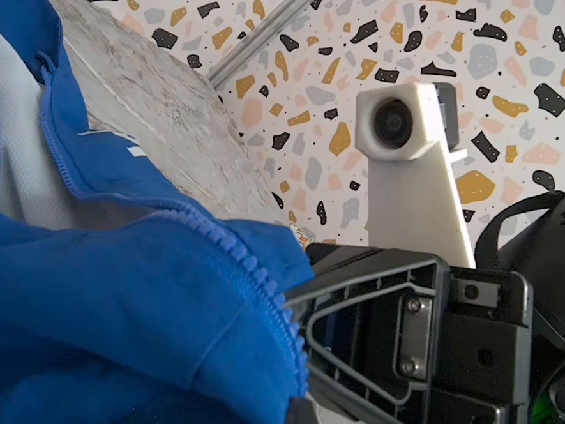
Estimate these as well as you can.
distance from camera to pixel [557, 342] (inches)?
Somewhere near 8.7 in.
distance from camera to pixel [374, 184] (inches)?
Somewhere near 8.1 in.
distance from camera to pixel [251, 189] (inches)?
Somewhere near 28.6 in.
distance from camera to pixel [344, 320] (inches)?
Somewhere near 6.9 in.
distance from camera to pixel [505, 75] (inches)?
Somewhere near 29.6 in.
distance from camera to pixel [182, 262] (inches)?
Somewhere near 3.8 in.
